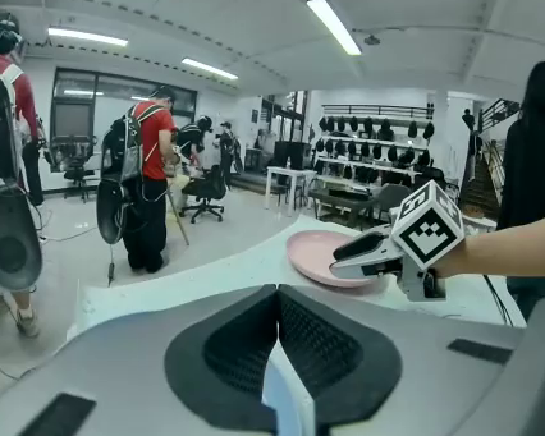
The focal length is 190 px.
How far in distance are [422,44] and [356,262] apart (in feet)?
10.876

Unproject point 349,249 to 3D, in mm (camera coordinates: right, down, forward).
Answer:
(136, 59, 331)

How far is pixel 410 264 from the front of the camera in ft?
0.761

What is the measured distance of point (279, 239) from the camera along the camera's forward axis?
0.614m

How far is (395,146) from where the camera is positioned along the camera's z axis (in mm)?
2601

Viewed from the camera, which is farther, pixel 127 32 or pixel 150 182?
pixel 127 32

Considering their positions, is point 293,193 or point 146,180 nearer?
point 146,180

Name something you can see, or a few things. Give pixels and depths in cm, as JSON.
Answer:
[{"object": "pink plate", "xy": [310, 257], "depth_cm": 49.3}]

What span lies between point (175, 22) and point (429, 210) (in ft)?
11.737

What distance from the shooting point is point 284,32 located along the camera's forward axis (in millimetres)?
2050

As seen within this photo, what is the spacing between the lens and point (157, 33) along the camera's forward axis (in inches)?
70.68

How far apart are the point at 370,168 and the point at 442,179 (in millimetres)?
1151

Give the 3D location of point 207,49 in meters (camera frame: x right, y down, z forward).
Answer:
(-1.112, -2.791, 2.420)

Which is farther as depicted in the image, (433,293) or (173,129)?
(173,129)

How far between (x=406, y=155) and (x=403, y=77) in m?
1.596

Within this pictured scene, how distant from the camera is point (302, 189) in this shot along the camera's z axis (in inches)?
144.67

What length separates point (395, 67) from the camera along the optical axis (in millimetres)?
2407

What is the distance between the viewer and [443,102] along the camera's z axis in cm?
233.9
